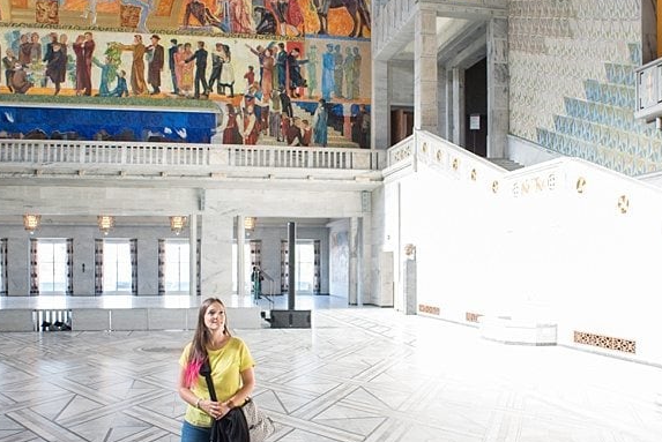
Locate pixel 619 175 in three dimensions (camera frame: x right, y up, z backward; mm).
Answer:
(4338, 651, -9111)

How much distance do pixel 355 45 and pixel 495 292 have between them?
1189 cm

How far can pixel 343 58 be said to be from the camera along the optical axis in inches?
836

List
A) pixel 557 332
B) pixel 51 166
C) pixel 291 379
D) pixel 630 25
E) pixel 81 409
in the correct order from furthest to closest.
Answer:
1. pixel 51 166
2. pixel 630 25
3. pixel 557 332
4. pixel 291 379
5. pixel 81 409

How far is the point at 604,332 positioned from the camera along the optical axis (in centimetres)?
920

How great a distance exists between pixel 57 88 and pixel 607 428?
19.2 m

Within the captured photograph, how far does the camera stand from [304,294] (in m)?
26.8

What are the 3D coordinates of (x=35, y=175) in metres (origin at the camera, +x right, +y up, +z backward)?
(-8.98, 1.31, -18.50)

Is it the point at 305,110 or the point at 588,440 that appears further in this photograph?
the point at 305,110

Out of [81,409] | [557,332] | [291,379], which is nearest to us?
[81,409]

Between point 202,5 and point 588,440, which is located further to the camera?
point 202,5

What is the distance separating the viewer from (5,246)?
24024 millimetres

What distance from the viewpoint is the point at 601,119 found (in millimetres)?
12716

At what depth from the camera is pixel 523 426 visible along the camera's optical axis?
5326 mm

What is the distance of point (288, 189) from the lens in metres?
20.1

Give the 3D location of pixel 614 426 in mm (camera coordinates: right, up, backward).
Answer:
(2574, -1876, -5315)

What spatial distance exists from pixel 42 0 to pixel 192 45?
15.8ft

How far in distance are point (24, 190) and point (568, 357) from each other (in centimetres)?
1672

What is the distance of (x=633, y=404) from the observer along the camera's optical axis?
6.12 meters

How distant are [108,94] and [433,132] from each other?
34.8 feet

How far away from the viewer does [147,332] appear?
1281 cm

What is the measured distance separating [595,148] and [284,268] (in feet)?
54.6
